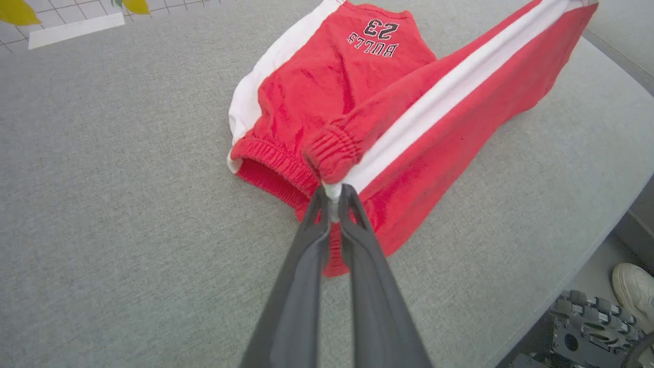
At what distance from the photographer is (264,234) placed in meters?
0.18

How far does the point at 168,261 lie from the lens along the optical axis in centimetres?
16.6

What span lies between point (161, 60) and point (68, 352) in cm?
25.4

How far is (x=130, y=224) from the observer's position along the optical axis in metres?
0.17

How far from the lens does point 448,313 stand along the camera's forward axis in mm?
184

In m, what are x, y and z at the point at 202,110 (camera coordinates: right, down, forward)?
(-0.113, -0.058, 0.225)

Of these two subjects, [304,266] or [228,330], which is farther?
[228,330]

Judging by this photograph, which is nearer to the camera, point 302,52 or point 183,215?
point 183,215

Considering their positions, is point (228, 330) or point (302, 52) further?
point (302, 52)

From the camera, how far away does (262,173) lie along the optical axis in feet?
0.65

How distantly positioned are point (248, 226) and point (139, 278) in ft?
0.25

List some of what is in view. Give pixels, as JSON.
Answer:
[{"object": "shorts", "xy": [332, 154]}, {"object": "white shoe", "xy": [633, 294]}]

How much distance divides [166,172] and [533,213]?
1.077ft

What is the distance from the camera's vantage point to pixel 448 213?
21.5 centimetres

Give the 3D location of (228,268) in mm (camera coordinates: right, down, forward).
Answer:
(-68, 64, 170)

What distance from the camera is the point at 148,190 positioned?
185 millimetres

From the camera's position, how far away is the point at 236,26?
11.72 inches

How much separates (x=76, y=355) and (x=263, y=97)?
214mm
